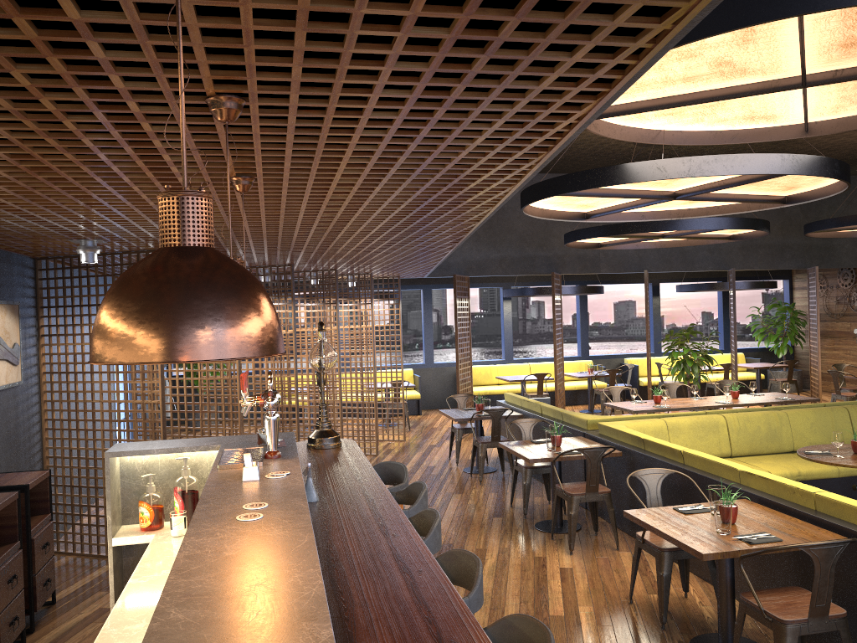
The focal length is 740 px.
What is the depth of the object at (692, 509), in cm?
476.2
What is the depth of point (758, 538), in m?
4.122
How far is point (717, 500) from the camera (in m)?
4.566
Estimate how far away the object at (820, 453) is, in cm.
640.0
